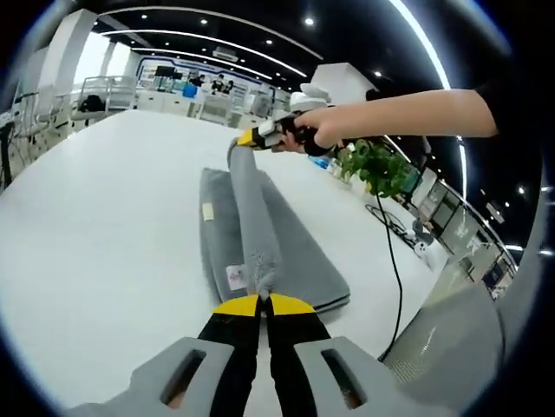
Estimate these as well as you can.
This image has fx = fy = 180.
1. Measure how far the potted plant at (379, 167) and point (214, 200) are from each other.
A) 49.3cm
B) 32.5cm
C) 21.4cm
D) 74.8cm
D
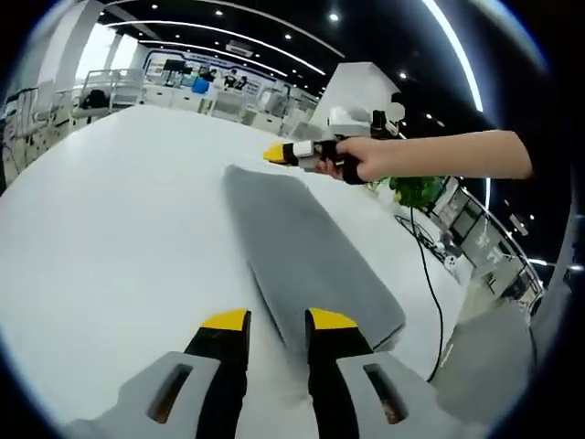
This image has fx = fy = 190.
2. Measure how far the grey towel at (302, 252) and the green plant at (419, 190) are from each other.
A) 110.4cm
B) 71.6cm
B
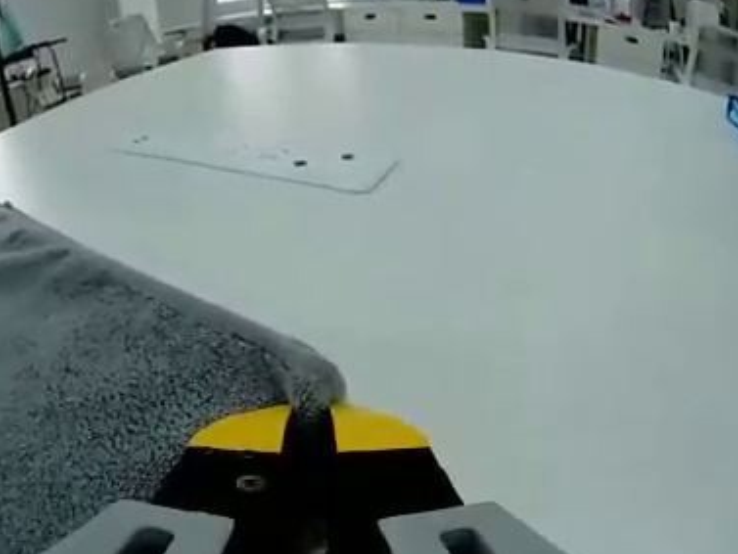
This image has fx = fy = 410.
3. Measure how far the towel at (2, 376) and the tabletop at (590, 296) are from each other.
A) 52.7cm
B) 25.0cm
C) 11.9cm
B
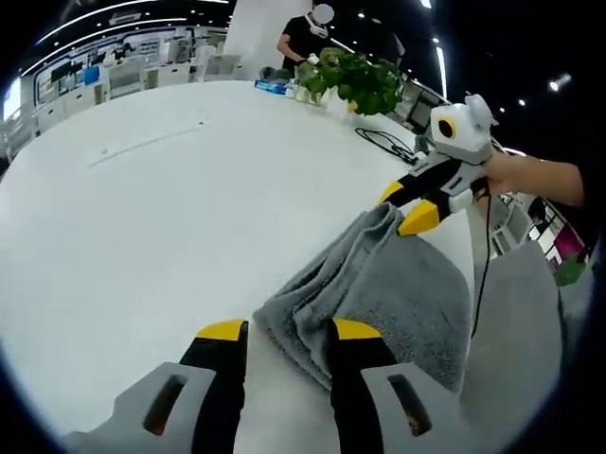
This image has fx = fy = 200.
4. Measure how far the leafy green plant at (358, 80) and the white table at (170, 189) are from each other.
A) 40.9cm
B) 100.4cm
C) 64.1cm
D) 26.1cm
C
